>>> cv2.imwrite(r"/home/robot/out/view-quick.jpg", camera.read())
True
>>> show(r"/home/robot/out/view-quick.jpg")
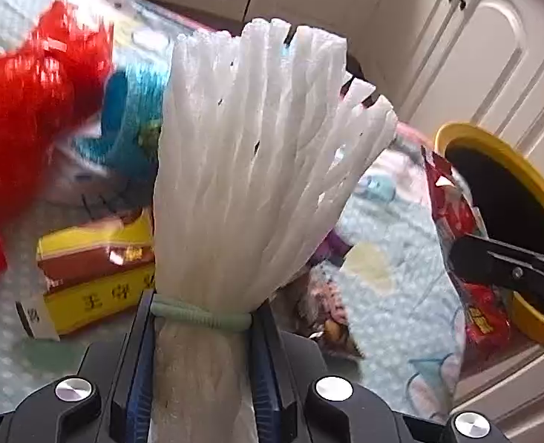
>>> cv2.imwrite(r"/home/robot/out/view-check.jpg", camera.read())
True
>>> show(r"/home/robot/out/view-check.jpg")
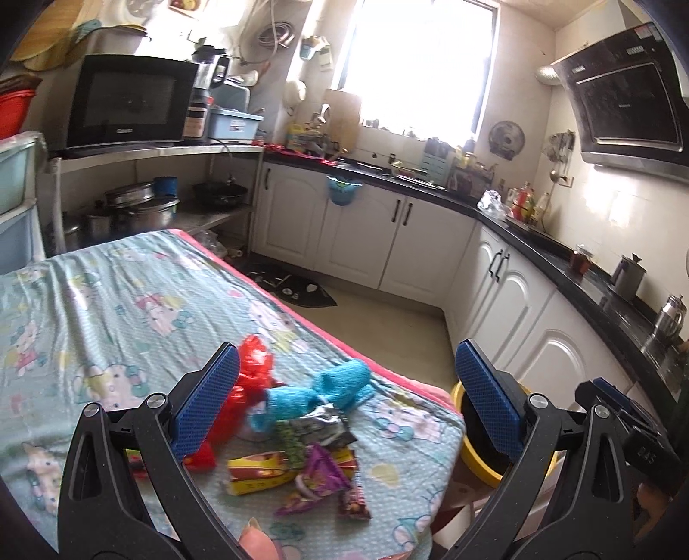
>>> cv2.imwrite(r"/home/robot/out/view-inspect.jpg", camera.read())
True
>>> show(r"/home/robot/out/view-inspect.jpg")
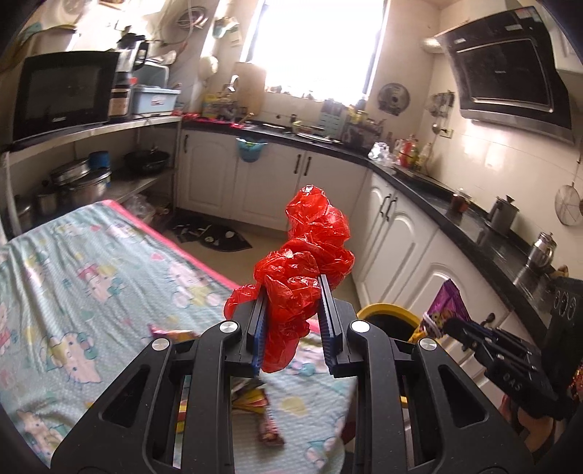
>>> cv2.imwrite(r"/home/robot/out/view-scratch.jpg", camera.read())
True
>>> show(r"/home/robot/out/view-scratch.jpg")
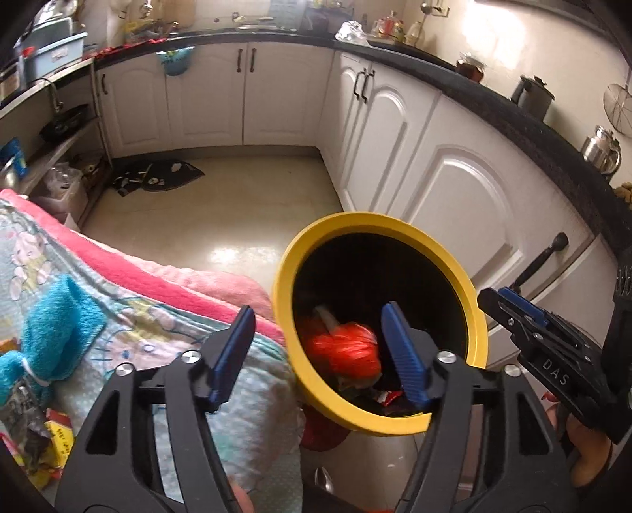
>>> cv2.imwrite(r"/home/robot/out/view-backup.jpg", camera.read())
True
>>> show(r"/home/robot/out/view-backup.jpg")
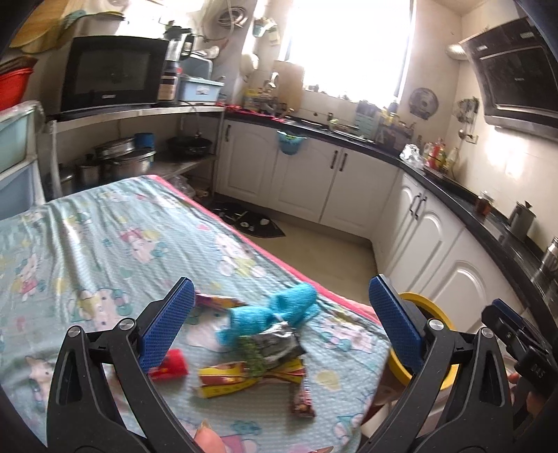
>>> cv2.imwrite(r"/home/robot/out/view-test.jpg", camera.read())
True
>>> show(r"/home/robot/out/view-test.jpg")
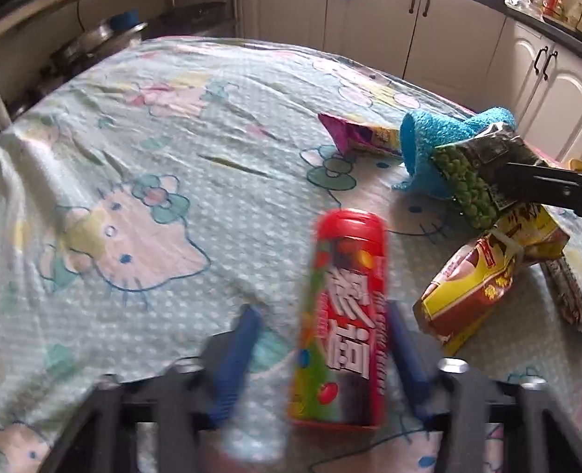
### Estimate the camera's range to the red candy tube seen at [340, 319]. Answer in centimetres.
9.5

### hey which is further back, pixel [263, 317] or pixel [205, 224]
pixel [205, 224]

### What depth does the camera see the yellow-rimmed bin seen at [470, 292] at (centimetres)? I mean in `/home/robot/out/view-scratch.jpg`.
28.2

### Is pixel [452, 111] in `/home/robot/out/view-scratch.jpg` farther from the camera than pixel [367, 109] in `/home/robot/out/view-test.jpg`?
Yes.

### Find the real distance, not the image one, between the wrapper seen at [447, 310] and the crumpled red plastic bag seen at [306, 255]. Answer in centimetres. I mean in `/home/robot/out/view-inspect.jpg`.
15.7

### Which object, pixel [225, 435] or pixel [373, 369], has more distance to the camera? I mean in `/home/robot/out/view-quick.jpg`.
pixel [373, 369]

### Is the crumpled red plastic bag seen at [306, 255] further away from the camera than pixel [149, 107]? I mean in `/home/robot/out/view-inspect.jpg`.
No.

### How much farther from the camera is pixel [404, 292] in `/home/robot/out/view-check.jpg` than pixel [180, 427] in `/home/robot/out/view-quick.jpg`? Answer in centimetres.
148.7

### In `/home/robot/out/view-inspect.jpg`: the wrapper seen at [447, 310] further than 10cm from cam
Yes.

